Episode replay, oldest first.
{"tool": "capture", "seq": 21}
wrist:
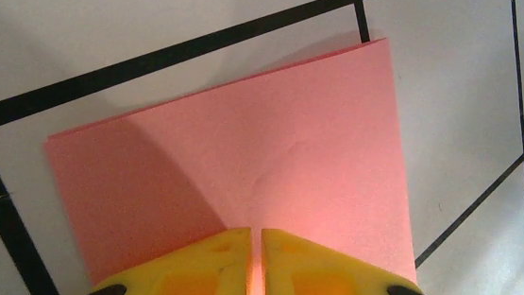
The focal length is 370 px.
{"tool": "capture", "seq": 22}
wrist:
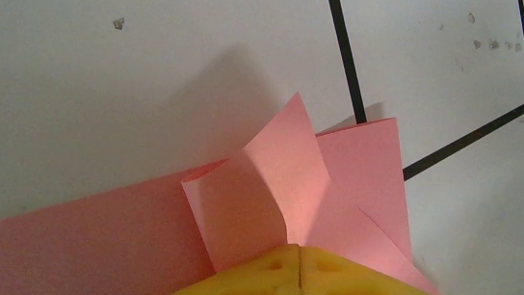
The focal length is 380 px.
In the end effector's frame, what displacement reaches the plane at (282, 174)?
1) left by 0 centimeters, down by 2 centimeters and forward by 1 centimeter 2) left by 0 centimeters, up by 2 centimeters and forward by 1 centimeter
2
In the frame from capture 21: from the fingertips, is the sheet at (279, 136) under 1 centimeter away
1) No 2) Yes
1
